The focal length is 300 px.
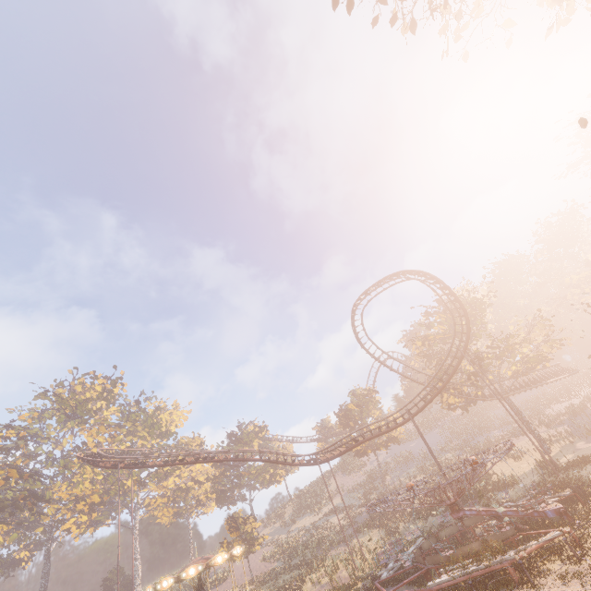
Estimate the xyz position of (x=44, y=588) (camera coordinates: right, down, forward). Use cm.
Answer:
(-3834, 4483, 4519)

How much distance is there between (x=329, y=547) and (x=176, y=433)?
38225 millimetres

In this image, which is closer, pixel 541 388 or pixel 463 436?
pixel 463 436

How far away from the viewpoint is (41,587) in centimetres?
4509

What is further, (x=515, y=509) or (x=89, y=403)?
(x=89, y=403)

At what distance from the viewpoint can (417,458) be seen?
52.5 m

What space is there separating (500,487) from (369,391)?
2460cm

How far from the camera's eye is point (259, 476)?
55500 millimetres

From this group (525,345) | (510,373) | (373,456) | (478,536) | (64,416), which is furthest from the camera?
(373,456)

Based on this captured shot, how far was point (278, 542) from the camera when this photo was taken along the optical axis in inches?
1890

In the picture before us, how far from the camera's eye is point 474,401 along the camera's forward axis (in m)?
35.0

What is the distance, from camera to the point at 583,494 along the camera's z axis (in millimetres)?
16547

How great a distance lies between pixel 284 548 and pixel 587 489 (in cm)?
4039

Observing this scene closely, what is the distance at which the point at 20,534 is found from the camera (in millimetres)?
51219

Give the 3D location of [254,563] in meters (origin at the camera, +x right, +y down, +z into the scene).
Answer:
(-6.00, 39.18, 43.16)

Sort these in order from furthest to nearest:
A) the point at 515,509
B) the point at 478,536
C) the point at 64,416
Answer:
the point at 64,416
the point at 478,536
the point at 515,509

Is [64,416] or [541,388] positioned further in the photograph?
[541,388]

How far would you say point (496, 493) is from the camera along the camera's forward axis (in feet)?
83.7

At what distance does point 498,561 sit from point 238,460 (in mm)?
26314

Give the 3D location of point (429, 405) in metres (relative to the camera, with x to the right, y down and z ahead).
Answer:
(33.59, 27.59, 73.88)

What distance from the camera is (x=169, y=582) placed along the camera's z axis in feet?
71.3

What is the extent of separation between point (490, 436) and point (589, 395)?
14.7 meters

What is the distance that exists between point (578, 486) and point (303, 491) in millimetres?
60913
